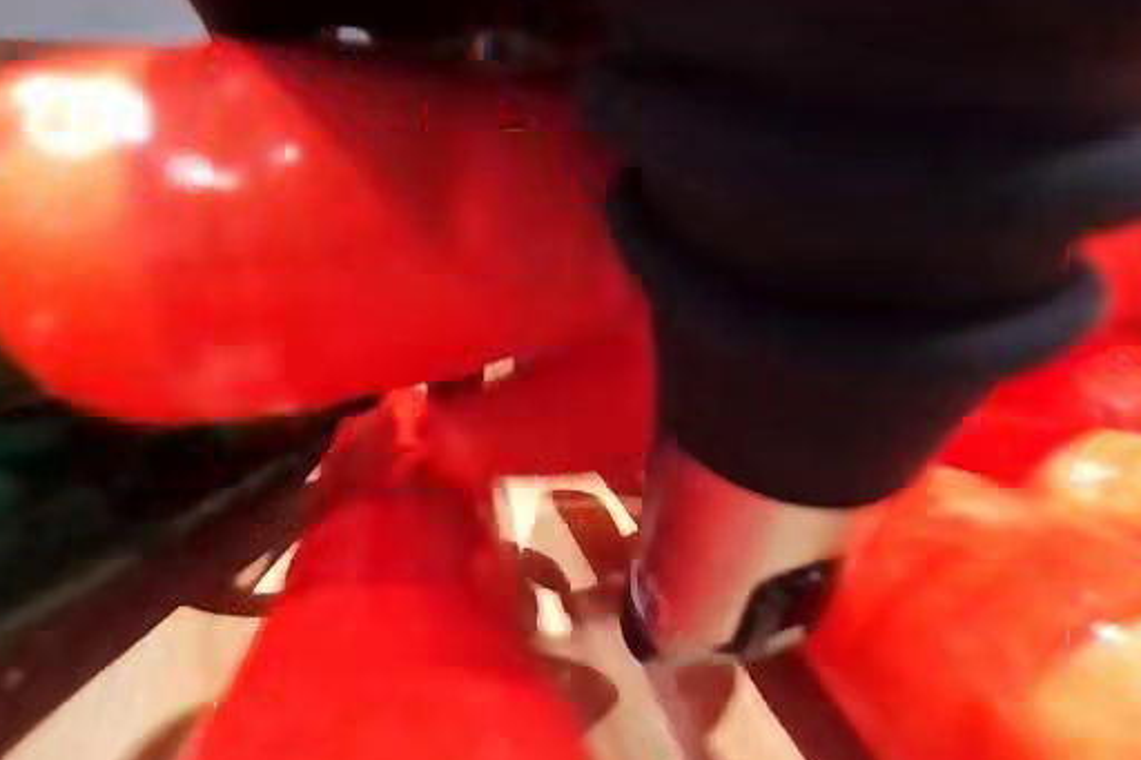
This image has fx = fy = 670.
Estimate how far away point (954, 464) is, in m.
0.171
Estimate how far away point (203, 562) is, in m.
0.134
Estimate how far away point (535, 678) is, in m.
0.099
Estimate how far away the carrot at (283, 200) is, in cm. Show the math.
Physical size ≈ 4.2 cm
Edge pixels: (275, 49), (295, 411)
Size in pixels = √((295 − 275)² + (411 − 49)²) = 363 px
Distance = focal length × physical size / size in pixels = 670 × 4.2 / 363 = 7.8 cm
